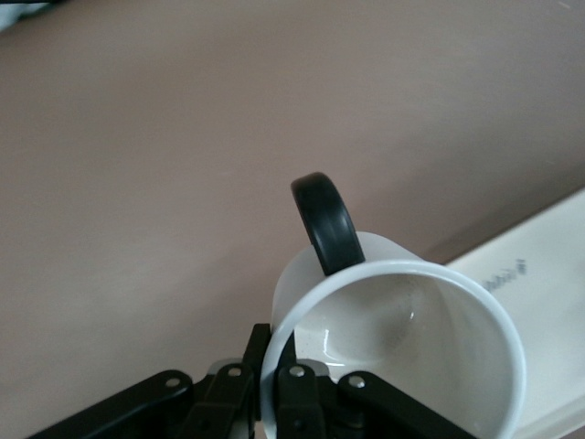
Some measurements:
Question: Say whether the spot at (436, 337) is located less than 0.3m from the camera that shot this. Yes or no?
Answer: yes

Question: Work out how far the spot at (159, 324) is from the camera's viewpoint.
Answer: It's about 370mm away.

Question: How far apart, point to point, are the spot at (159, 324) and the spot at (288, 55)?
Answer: They're about 309mm apart.

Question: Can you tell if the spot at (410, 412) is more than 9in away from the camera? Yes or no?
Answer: no

